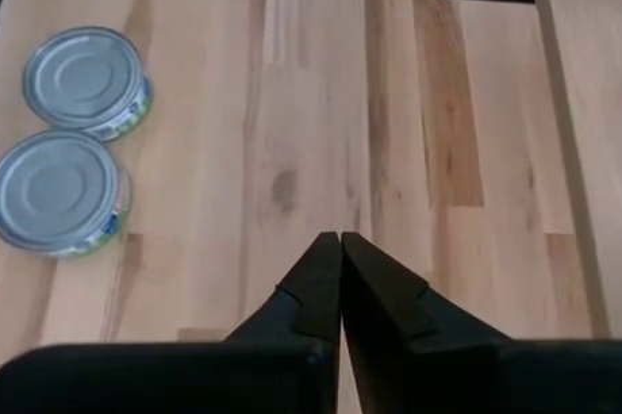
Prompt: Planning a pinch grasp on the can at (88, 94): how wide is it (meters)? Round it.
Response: 0.08 m

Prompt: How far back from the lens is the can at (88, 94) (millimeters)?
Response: 316 mm

